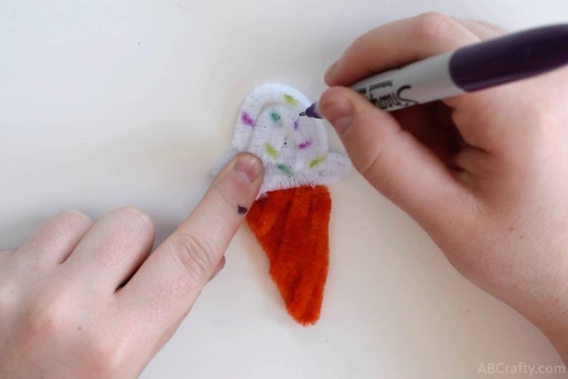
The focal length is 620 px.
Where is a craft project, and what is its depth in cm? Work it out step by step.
Pixel: (290, 193)
Edges: (275, 84), (309, 323)
Apparent size = sqrt((309 - 275)^2 + (323 - 84)^2) = 241 px
True size ≈ 8.3 cm
Depth = focal length * true size / apparent size = 620 * 8.3 / 241 = 21.4 cm
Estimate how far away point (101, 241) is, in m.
0.20
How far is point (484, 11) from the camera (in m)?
0.21
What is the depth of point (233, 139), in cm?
21.1
